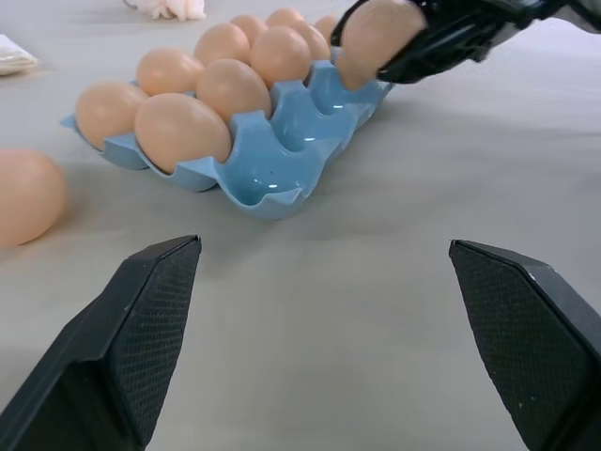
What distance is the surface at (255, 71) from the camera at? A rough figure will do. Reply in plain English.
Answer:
Relative to the camera, the surface at (255, 71) sits at a depth of 9 in.
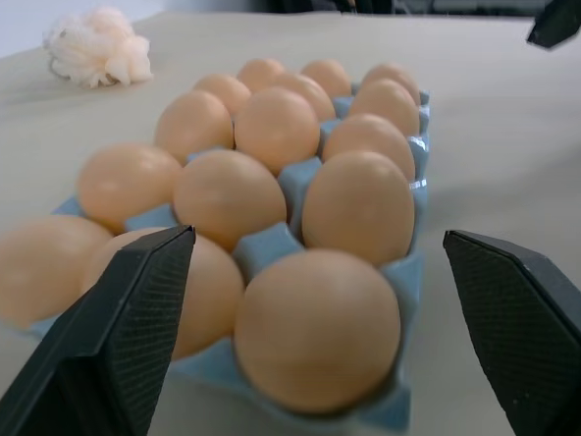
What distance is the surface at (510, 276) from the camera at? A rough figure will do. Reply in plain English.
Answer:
Relative to the camera, the surface at (510, 276) sits at a depth of 3 in.
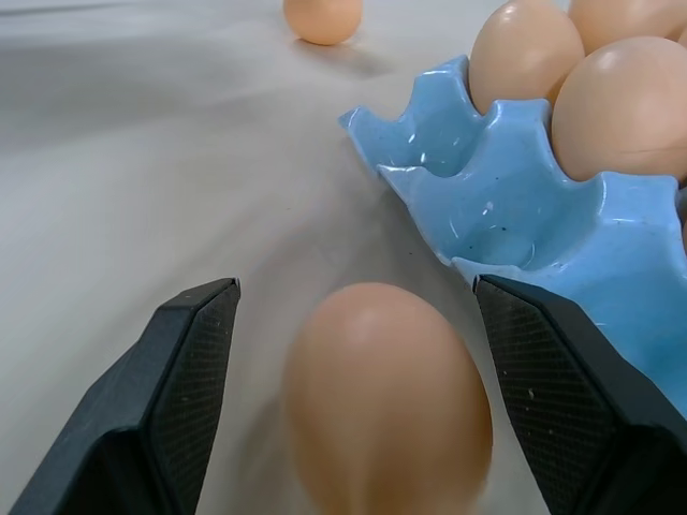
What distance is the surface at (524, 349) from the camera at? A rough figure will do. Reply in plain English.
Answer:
Relative to the camera, the surface at (524, 349) sits at a depth of 3 in.
